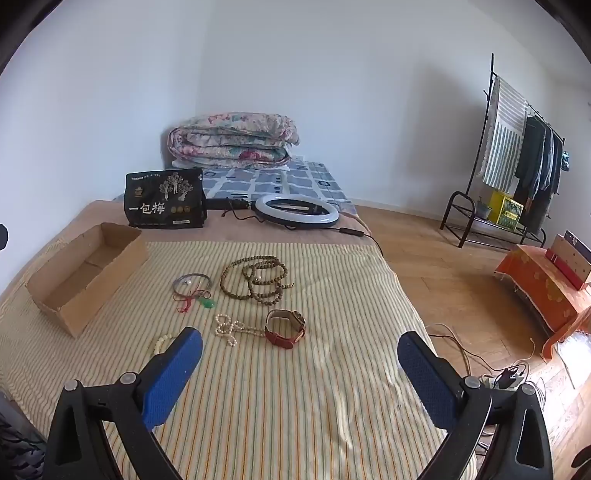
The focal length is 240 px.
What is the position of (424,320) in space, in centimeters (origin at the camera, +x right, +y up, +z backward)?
(53.2, -32.0, -82.6)

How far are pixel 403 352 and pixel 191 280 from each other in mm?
391

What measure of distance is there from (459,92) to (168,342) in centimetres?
244.8

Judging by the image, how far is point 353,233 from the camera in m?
0.645

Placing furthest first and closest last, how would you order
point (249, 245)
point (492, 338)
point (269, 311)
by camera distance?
point (492, 338) → point (249, 245) → point (269, 311)

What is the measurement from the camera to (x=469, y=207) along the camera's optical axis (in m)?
1.707

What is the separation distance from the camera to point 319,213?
694 mm

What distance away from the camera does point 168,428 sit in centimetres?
17.0

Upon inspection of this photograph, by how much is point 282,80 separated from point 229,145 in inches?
28.50

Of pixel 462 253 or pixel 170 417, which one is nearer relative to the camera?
pixel 170 417

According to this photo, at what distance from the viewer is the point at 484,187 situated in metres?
1.599

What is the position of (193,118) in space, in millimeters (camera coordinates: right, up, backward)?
(-568, 699, -1124)

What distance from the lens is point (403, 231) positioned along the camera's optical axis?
5.228ft

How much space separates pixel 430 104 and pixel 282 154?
1361mm

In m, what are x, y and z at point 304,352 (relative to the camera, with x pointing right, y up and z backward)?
(0.013, -0.154, -0.298)

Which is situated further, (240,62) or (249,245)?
(240,62)

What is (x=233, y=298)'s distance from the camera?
0.373m

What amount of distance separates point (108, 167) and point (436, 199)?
2363 millimetres

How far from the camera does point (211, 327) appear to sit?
317 mm

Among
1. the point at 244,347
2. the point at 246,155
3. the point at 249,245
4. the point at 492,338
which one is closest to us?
the point at 244,347

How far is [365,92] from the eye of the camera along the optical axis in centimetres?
148.3

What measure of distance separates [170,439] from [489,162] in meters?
2.145

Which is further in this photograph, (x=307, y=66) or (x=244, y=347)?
(x=307, y=66)
